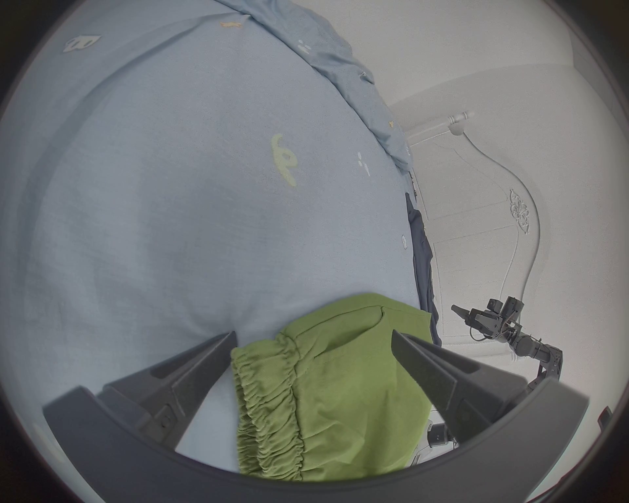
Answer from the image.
The z-distance from the camera to the spot at x=175, y=139 is 0.06 m.
The Euclidean distance from the spot at x=427, y=375 to the spot at x=337, y=377 measures 0.07 m.
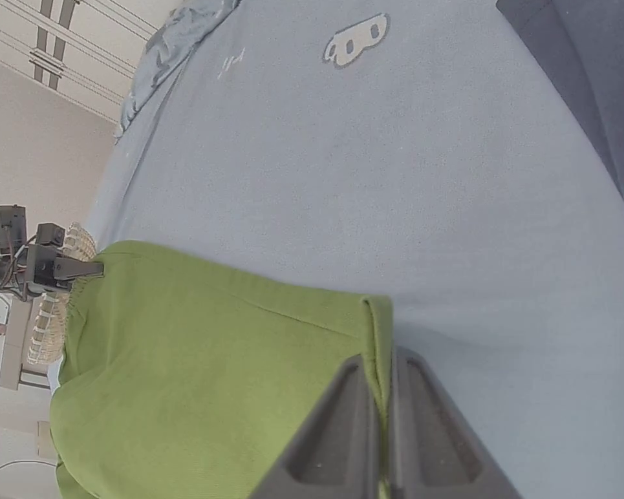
The z-distance from the camera to the spot at x=421, y=240 is 0.11 m.
The Euclidean distance from the spot at x=421, y=240 to the spot at x=230, y=441 measures 0.12 m.
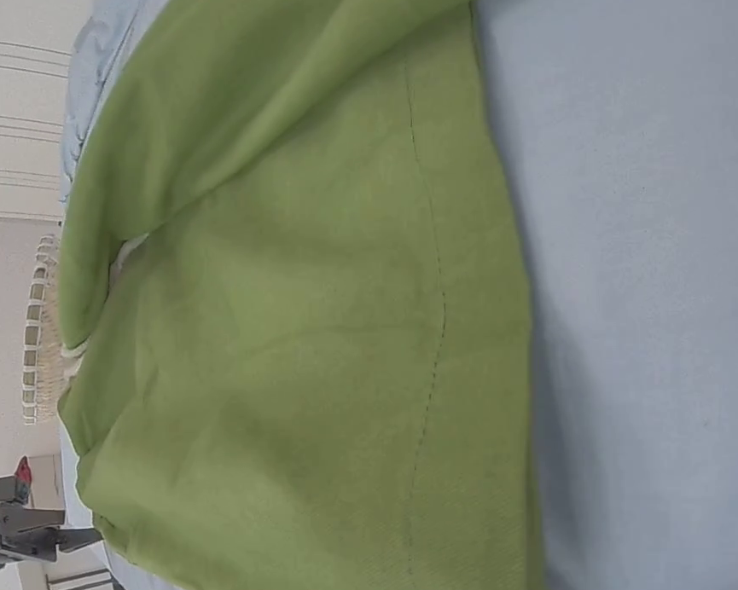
The z-distance from the camera to the spot at x=633, y=527 is 0.06 m.
The Euclidean distance from the spot at x=225, y=267 to the spot at x=227, y=415 measures 0.06 m.
